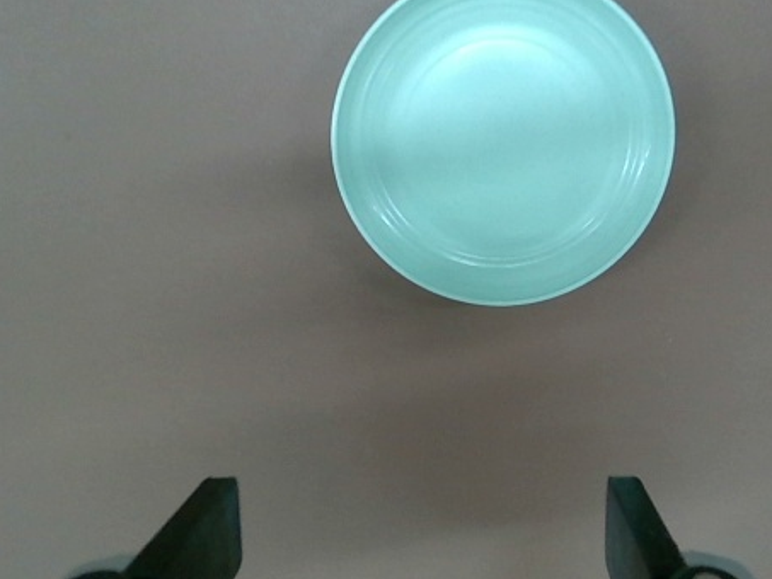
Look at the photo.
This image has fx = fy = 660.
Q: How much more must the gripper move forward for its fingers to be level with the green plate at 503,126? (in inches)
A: 9.6 in
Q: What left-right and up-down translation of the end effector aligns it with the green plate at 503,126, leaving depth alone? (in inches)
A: 1.3 in to the right, 4.4 in up
